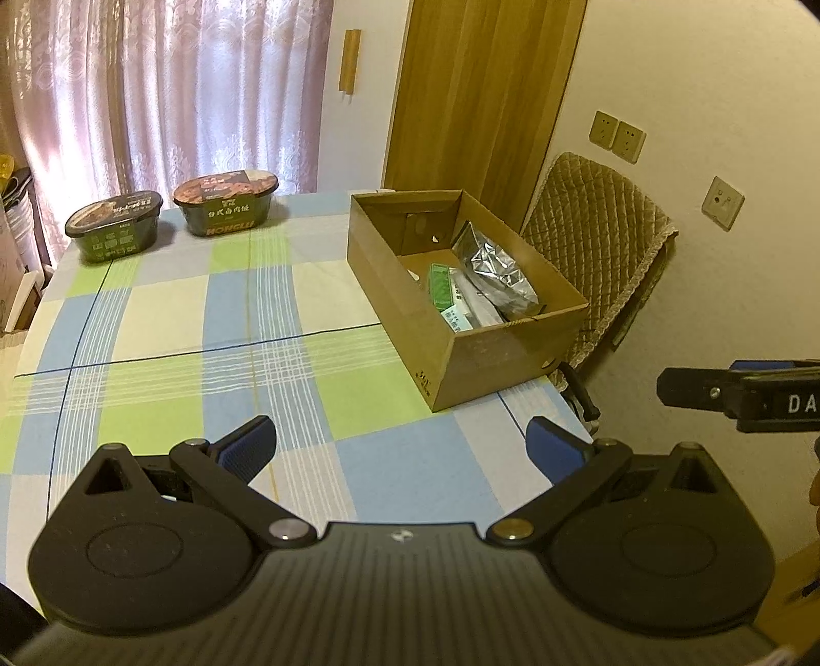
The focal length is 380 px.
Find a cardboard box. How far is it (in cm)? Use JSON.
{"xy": [400, 232], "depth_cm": 65.6}
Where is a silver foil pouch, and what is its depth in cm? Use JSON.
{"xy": [491, 269], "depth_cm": 55.2}
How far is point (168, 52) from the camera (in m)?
0.980
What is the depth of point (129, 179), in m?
1.226
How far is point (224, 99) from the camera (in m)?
1.241
